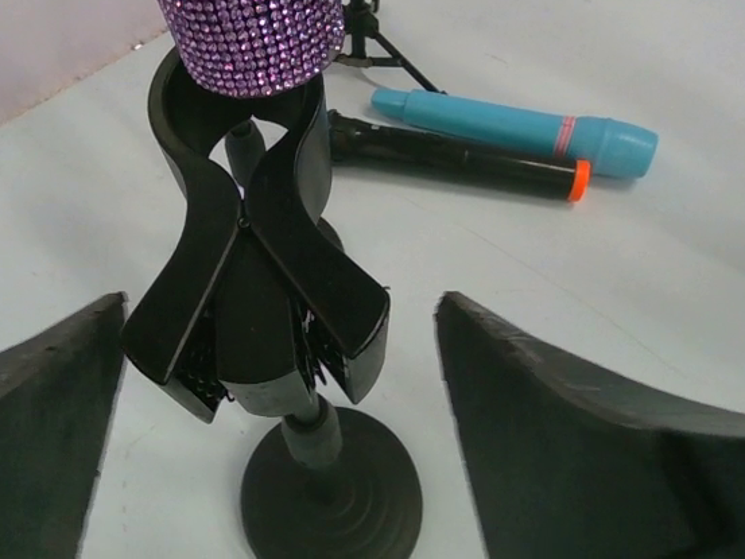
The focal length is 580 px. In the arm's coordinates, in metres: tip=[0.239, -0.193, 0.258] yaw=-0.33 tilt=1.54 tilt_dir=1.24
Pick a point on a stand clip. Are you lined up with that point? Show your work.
Stand clip: at (251, 237)
Spot straight below the gripper: (280, 310)
Offset right in the picture ≈ -0.001 m
Offset up in the picture ≈ -0.003 m
Picture right, in the arm's axes = (cos(yaw), sin(yaw)) = (cos(-0.33), sin(-0.33)) = (0.946, -0.324)
Picture up, in the arm's axes = (-sin(yaw), cos(yaw)) = (0.324, 0.946)
Move = offset right × picture right + offset up × picture up = -0.001 × (0.946, -0.324) + (-0.003) × (0.324, 0.946) = (-0.002, -0.003) m
New position = tip + move = (0.239, -0.193) + (-0.002, -0.003) = (0.237, -0.196) m
Distance to move = √((-0.002)² + (-0.003)²) = 0.004 m
Lined up (within 0.02 m)? 0.004 < 0.02, so yes
